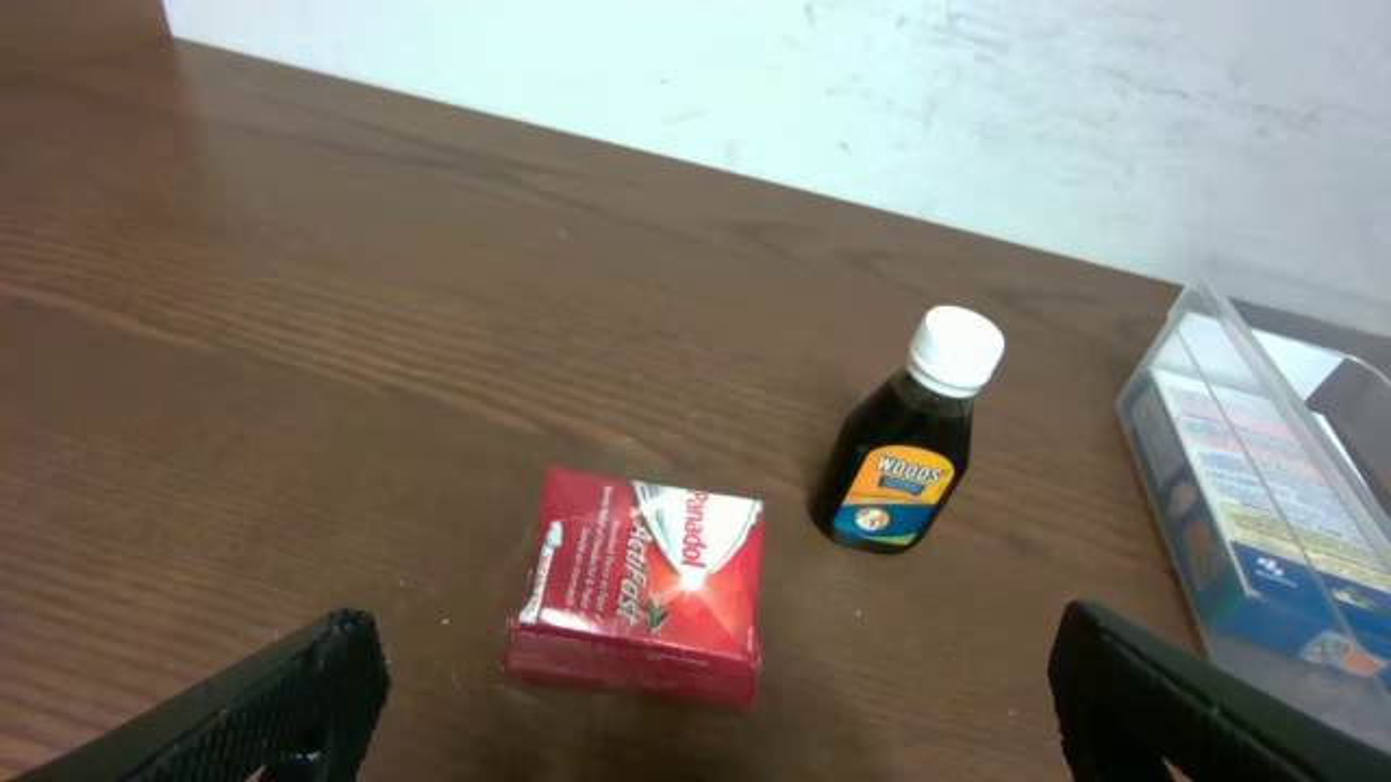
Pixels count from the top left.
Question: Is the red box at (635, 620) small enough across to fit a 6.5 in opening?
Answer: Yes

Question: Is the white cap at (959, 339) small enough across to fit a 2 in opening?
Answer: Yes

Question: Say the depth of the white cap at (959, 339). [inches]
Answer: 9.9 in

